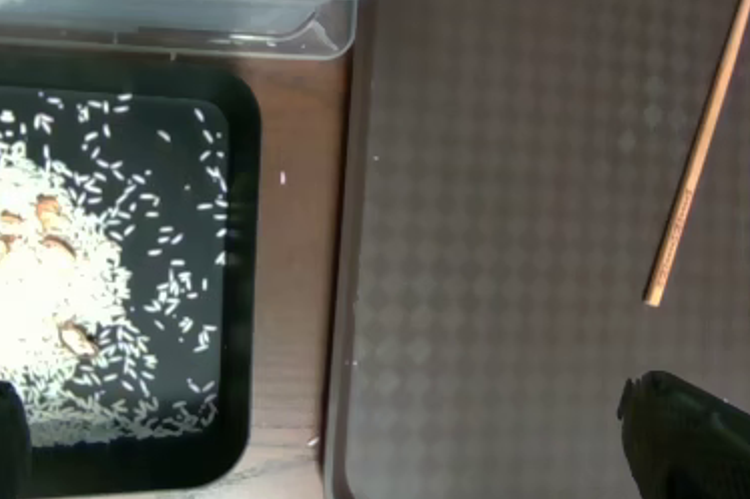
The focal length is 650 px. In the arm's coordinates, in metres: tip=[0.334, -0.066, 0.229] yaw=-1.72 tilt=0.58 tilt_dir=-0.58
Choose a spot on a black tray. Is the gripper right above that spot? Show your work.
Black tray: at (544, 21)
Spot straight below the gripper: (191, 277)
Offset right in the image ≈ 0.198 m
Offset up in the image ≈ 0.146 m
Image right, in the arm's axes = (cos(yaw), sin(yaw)) = (cos(-1.72), sin(-1.72)) = (-0.149, -0.989)
Image up, in the arm's axes = (-sin(yaw), cos(yaw)) = (0.989, -0.149)
Move = offset right * image right + offset up * image up = 0.198 * (-0.149, -0.989) + 0.146 * (0.989, -0.149) = (0.115, -0.218) m
Target = tip + move = (0.334, -0.066) + (0.115, -0.218) = (0.449, -0.284) m
Length of the move = sqrt(0.115^2 + (-0.218)^2) = 0.246 m
Lined up (within 0.02 m)? 0.246 >= 0.02, so no
